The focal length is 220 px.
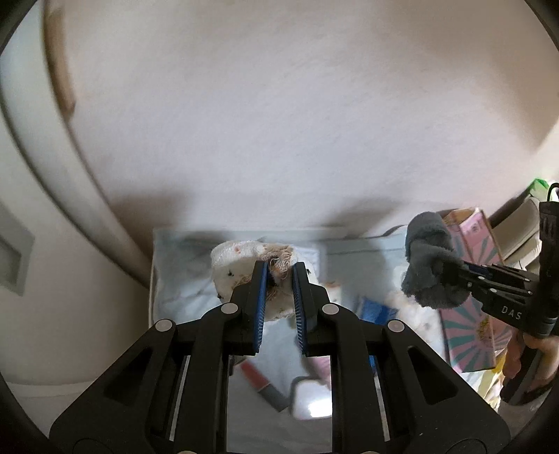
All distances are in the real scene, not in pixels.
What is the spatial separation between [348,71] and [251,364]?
1.080 feet

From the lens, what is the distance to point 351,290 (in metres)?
0.330

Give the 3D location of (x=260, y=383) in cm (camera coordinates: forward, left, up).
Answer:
(22.7, 2.3, -20.9)

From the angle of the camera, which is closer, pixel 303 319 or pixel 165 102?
pixel 303 319

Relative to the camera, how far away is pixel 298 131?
0.157 meters

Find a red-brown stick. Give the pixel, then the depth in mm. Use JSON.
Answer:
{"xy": [262, 382], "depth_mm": 229}

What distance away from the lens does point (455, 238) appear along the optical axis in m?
0.301

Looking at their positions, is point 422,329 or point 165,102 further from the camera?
point 422,329

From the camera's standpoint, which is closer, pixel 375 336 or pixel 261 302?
pixel 375 336

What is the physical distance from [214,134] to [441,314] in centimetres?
47.0

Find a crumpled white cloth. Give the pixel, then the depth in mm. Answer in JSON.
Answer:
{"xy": [241, 265], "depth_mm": 138}

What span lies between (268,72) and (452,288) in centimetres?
26.2

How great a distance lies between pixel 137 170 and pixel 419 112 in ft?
0.864

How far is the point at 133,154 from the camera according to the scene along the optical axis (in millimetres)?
156

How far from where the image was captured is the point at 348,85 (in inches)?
4.86

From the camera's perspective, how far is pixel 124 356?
0.155ft

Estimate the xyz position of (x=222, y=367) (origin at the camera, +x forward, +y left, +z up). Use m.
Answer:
(0.051, 0.016, -0.041)

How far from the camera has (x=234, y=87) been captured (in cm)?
12.4

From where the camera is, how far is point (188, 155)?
168 millimetres
